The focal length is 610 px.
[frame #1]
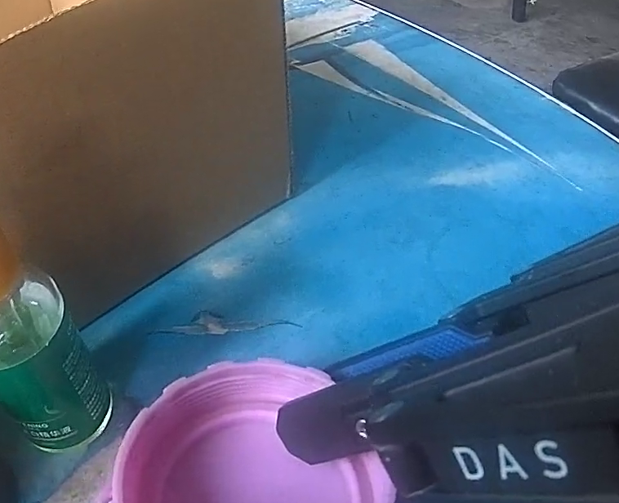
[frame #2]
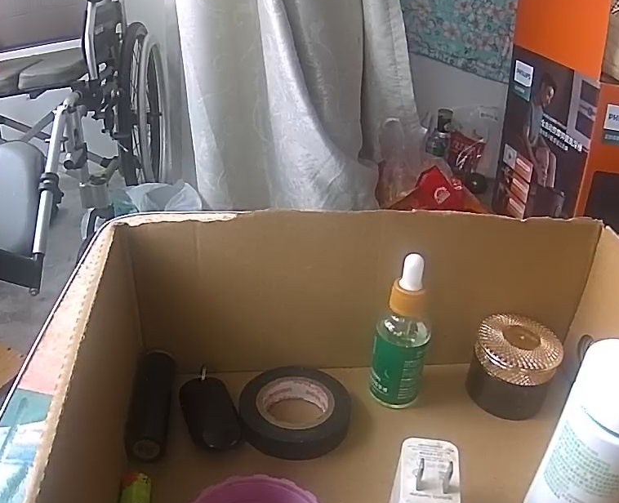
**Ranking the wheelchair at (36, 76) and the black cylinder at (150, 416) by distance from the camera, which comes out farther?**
The wheelchair.

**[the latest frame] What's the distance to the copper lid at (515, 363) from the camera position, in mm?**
355 mm.

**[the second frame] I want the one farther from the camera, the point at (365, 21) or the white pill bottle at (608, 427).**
The point at (365, 21).

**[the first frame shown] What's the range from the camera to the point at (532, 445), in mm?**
86 mm.

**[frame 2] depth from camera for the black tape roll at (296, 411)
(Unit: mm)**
361 mm.

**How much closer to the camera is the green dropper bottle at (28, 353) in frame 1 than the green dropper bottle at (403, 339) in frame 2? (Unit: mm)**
210 mm.

